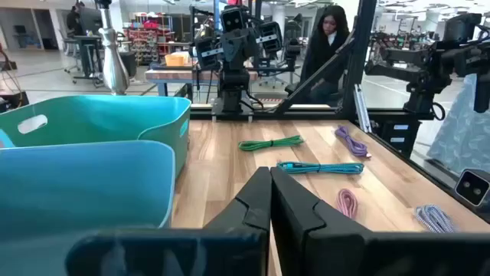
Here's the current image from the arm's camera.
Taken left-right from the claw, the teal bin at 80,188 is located 8.3 inches to the left.
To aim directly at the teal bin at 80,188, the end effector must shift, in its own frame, down.
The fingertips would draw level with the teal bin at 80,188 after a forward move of 6.3 inches.
